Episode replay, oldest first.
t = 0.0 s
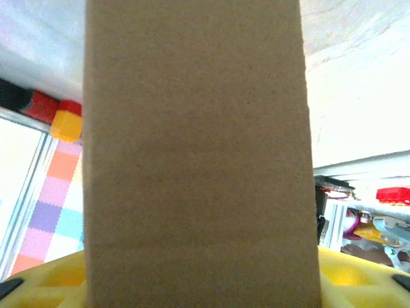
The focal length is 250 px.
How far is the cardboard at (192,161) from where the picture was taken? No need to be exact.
6 centimeters

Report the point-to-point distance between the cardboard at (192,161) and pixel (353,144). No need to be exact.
26 centimeters

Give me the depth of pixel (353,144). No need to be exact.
26 centimeters

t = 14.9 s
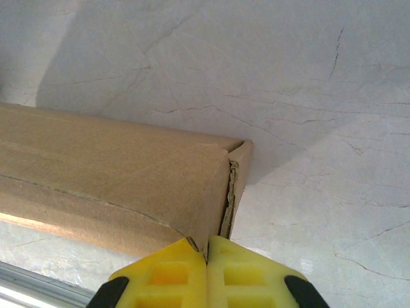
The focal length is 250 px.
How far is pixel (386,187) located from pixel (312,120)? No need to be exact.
9 centimeters

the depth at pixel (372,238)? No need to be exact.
23 centimeters

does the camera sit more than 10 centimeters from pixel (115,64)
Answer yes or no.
Yes

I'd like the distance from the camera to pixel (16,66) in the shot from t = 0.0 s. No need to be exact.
29 centimeters

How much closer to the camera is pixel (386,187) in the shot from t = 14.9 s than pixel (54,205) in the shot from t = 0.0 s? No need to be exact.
60 centimeters

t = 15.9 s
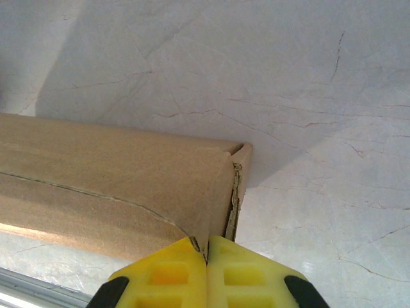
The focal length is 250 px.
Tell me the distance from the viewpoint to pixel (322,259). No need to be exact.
24 centimeters

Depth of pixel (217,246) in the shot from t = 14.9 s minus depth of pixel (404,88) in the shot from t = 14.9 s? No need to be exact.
-14 centimeters

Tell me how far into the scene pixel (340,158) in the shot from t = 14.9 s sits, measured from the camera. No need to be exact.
23 centimeters

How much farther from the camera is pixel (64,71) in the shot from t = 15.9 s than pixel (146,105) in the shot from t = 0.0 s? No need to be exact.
24 centimeters

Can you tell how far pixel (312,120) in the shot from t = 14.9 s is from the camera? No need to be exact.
24 centimeters

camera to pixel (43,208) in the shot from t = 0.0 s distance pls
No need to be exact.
83 centimeters

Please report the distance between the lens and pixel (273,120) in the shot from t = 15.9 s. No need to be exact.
25 centimeters

